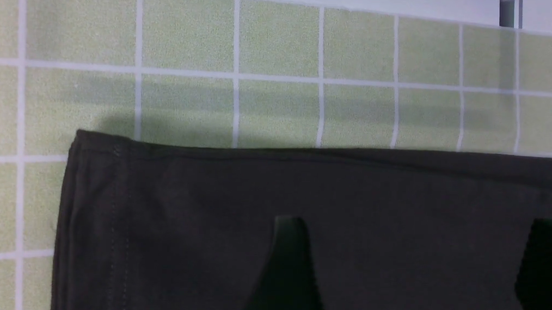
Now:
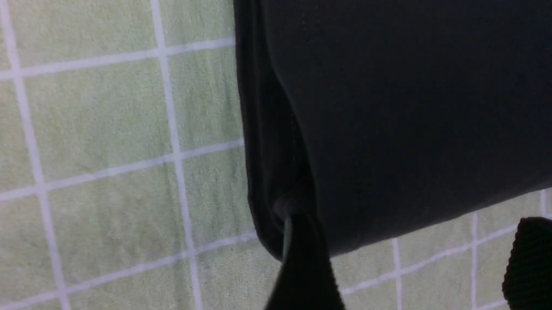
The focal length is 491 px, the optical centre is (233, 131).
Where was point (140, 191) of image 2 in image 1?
out of view
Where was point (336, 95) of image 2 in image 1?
out of view
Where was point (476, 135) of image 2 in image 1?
out of view
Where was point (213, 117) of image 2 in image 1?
out of view
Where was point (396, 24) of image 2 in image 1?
out of view
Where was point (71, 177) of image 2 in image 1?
out of view
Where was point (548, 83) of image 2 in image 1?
out of view
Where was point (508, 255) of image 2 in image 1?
out of view
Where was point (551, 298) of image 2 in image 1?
on the gripper
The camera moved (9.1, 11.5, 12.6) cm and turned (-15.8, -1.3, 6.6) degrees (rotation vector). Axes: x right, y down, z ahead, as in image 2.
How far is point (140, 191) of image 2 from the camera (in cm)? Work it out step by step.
Same point in image 1: out of view, so can't triangulate
Estimated depth ≈ 16.8 cm
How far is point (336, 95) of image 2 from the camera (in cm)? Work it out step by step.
Same point in image 1: out of view, so can't triangulate
Estimated depth ≈ 17.2 cm
